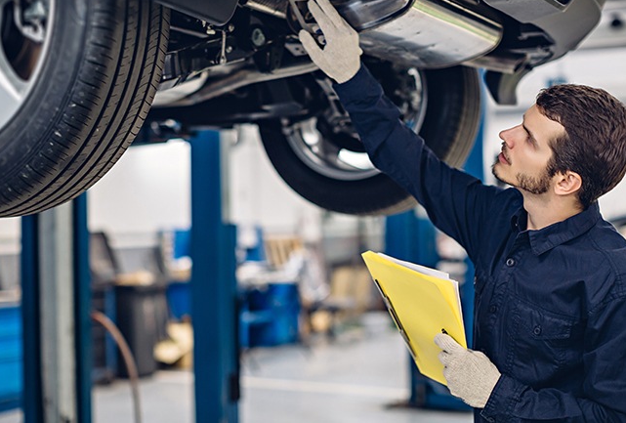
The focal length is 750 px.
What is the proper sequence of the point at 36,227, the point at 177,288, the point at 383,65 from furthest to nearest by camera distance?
the point at 177,288 > the point at 36,227 > the point at 383,65

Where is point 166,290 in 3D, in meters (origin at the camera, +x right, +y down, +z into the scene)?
(-1.46, 0.79, 7.44)

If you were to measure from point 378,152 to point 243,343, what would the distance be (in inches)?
251

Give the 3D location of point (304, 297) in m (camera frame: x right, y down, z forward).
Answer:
(-0.10, 0.98, 8.52)

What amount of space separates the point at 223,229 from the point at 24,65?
2.37 m

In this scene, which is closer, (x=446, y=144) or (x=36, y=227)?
(x=446, y=144)

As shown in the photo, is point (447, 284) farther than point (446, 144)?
No

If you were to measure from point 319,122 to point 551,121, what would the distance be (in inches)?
33.6

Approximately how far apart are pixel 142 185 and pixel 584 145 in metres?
7.27

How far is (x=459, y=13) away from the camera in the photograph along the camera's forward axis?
149 cm

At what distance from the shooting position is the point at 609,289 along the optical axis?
1352mm

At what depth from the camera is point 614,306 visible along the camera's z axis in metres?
1.33

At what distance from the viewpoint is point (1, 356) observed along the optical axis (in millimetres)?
5452

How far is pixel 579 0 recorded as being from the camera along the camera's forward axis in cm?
149

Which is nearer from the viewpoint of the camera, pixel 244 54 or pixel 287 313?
pixel 244 54

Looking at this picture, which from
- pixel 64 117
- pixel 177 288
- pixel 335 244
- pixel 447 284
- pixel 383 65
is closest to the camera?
pixel 64 117

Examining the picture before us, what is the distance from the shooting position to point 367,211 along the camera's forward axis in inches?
85.8

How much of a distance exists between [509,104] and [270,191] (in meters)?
8.63

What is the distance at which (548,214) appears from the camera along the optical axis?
1.52 m

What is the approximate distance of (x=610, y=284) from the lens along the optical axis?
1355 mm

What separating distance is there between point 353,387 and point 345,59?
16.1 ft

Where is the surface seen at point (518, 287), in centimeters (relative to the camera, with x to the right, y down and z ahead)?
(40, 15, 145)

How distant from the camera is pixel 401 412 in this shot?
5.18 metres
